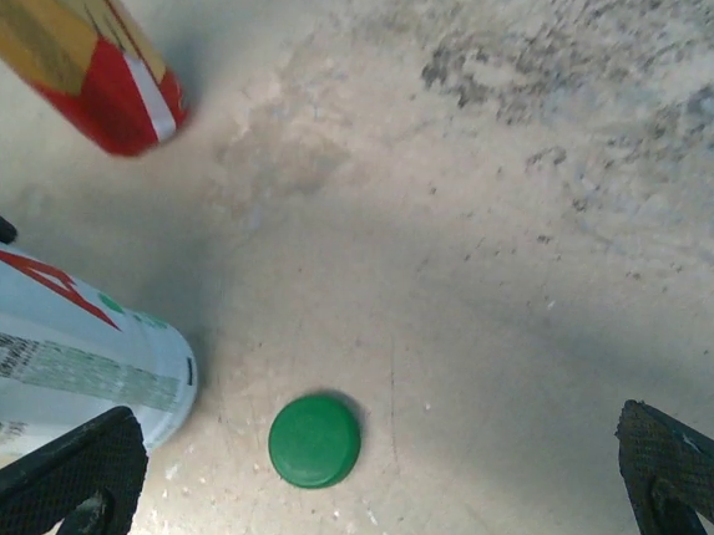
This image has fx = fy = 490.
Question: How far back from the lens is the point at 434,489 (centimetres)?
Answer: Approximately 20.6 cm

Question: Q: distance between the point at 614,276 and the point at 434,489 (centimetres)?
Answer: Approximately 12.8 cm

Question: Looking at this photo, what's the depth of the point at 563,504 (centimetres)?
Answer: Approximately 19.5 cm

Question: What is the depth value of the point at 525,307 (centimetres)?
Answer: Approximately 22.7 cm

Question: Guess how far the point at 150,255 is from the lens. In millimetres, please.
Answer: Approximately 279 mm

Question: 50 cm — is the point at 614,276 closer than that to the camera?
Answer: Yes

